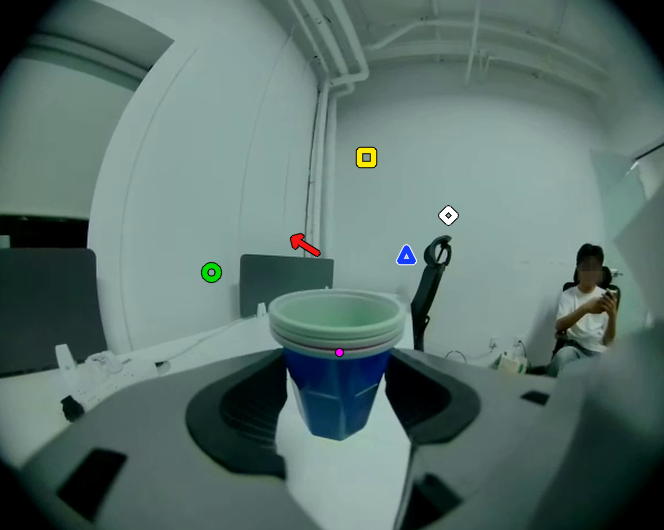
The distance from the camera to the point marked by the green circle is 56 centimeters.
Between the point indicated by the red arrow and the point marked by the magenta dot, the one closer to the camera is the point marked by the magenta dot.
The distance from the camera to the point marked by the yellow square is 136 centimeters.
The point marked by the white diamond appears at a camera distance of 117 centimeters.
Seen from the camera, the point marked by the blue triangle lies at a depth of 128 centimeters.
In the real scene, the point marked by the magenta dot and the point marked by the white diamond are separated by 151 centimeters, point to point.
